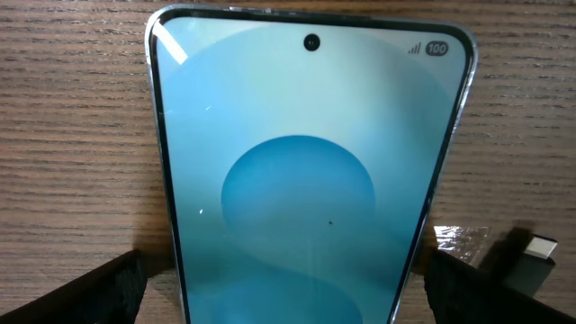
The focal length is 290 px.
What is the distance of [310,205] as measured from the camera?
7.8cm

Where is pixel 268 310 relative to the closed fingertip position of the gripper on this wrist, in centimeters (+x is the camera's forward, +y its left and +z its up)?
(0.0, 0.6, -1.5)

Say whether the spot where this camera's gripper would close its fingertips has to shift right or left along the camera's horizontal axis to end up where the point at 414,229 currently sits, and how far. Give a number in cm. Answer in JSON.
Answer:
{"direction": "right", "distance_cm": 3.7}

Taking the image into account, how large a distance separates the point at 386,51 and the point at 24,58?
8.5cm

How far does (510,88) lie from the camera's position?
0.074m

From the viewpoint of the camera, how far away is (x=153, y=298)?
10.4 cm

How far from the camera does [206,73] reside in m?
0.064

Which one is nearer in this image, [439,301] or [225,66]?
[225,66]

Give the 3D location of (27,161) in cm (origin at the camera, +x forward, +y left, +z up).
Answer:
(8.1, 7.3, 0.0)

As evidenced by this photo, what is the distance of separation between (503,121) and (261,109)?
6.5 cm

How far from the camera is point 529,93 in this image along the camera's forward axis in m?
0.074

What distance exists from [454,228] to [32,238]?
13.4 centimetres

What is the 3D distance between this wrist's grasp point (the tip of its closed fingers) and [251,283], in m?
0.012

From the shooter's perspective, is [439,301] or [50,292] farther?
[439,301]

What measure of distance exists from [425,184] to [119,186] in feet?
0.282

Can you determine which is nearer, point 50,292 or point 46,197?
point 50,292

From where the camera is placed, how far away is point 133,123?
0.077 metres

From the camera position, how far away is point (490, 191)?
0.284ft

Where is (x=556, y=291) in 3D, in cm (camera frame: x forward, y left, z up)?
(10.4, -9.7, -4.6)

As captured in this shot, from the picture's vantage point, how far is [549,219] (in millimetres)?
91

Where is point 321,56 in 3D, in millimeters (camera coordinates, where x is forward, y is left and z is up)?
(62, -7, 23)

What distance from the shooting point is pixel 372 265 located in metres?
0.088

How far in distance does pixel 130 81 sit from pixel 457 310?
106mm
